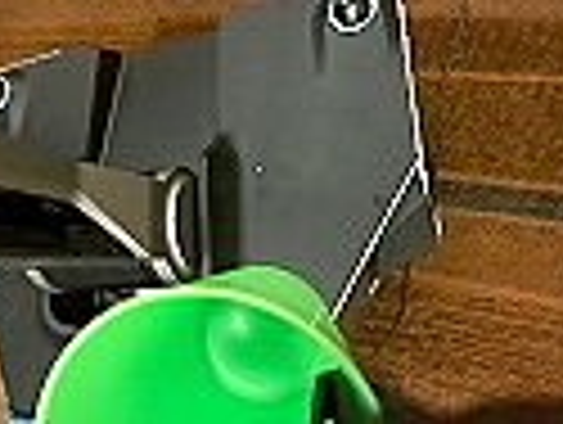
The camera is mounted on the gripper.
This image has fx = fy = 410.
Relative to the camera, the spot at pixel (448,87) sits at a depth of 69.8 cm.
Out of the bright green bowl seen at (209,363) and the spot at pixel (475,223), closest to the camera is the bright green bowl seen at (209,363).
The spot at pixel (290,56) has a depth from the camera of 47.3 cm.
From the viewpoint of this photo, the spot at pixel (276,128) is 45.6 cm away.
